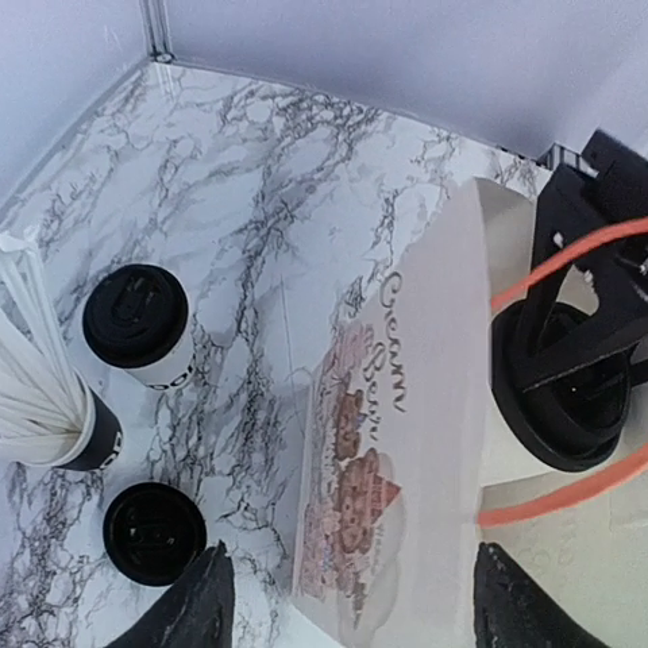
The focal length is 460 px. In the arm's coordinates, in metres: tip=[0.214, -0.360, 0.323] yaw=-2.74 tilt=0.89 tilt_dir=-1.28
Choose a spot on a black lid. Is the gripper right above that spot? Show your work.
Black lid: pixel (155, 533)
Spot straight below the gripper: (311, 548)
Offset right in the image ~ -0.137 m
Offset up in the image ~ 0.005 m
Image right, in the arm's axes = (cos(yaw), sin(yaw)) = (cos(-2.74), sin(-2.74)) = (-0.920, -0.391)
Image up, in the arm's axes = (-sin(yaw), cos(yaw)) = (0.391, -0.920)
Move = offset right * image right + offset up * image up = -0.137 * (-0.920, -0.391) + 0.005 * (0.391, -0.920) = (0.128, 0.049) m
Goal = tip + move = (0.214, -0.360) + (0.128, 0.049) = (0.342, -0.311) m
Length of the move = sqrt(0.128**2 + 0.049**2) = 0.137 m
Lined up (within 0.02 m)? 0.137 >= 0.02, so no
